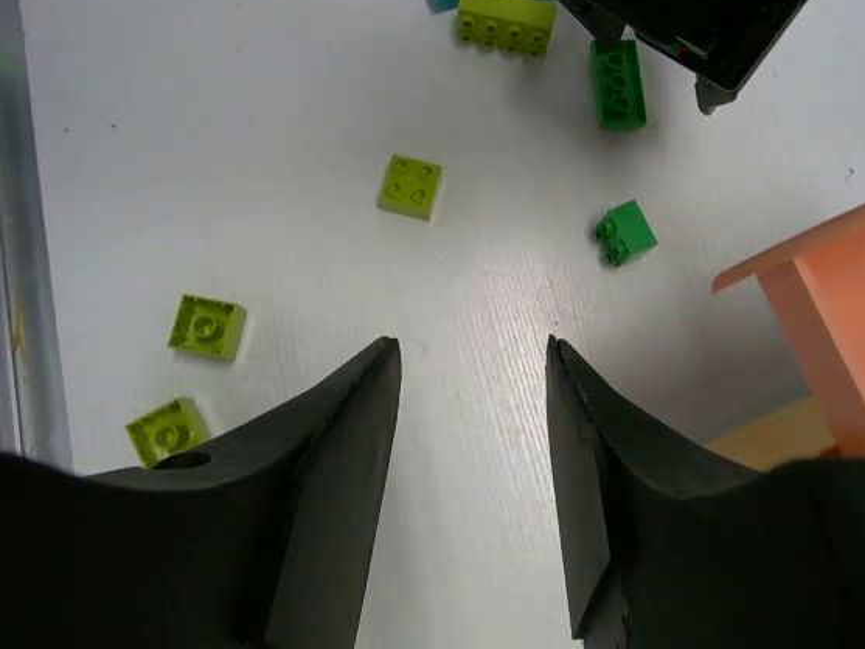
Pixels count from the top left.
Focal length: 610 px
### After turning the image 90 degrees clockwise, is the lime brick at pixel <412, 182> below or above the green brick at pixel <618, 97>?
above

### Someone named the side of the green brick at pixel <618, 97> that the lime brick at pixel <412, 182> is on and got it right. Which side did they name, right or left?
left

